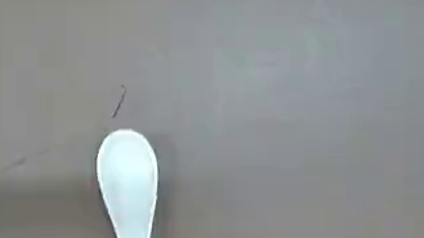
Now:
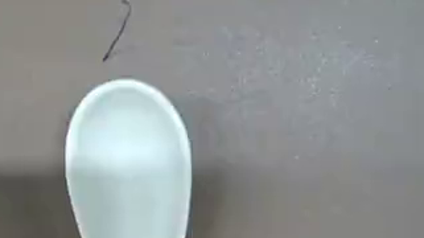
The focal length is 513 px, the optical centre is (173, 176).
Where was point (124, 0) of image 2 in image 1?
[123, 85]
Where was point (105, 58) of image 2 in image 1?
[113, 116]
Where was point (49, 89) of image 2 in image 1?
[86, 132]
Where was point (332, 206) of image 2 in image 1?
[232, 188]
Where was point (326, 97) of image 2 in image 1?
[227, 132]
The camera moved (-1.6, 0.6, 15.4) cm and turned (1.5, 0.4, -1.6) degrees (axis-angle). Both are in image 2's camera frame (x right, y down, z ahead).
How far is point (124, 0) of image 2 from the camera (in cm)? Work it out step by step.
Match in image 1: (123, 85)
Lens distortion: small
Without the rotation = (123, 85) rotated by (-1.5, -0.4, 1.6) degrees = (122, 97)
Disparity in y = 97 - 0 = 97 px
Pixels from centre = 97 - 176 = -79 px
Depth = (focal length * move down - pixels from centre * move ahead) / disparity = (513 * 0.6 - (-79) * 15.4) / 97 = (307.8 - (-1216.6)) / 97 = 1524.4 / 97 = 15.7 cm
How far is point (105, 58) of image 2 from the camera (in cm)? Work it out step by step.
Match in image 1: (113, 116)
Lens distortion: small
Without the rotation = (113, 116) rotated by (-1.5, -0.4, 1.6) degrees = (111, 128)
Disparity in y = 128 - 58 = 70 px
Pixels from centre = 128 - 176 = -48 px
Depth = (focal length * move down - pixels from centre * move ahead) / disparity = (513 * 0.6 - (-48) * 15.4) / 70 = (307.8 - (-739.2)) / 70 = 1047 / 70 = 15.0 cm
